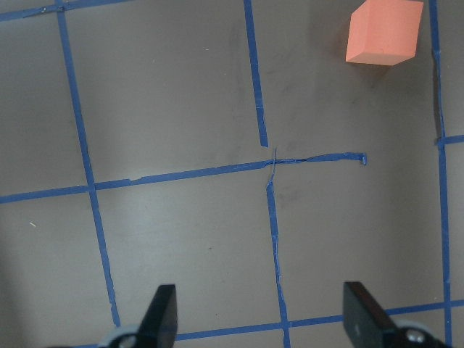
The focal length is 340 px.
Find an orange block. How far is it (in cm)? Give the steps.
Location: (384, 25)
Opposite edges: (350, 28), (417, 35)
Apparent span = √((417 − 350)² + (35 − 28)²) = 67 px
True span ≈ 7.9 cm
Distance = focal length × true span / apparent span = 340 × 7.9 / 67 = 40.1 cm
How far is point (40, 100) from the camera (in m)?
0.45
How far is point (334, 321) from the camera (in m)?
0.49
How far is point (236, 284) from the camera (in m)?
0.49
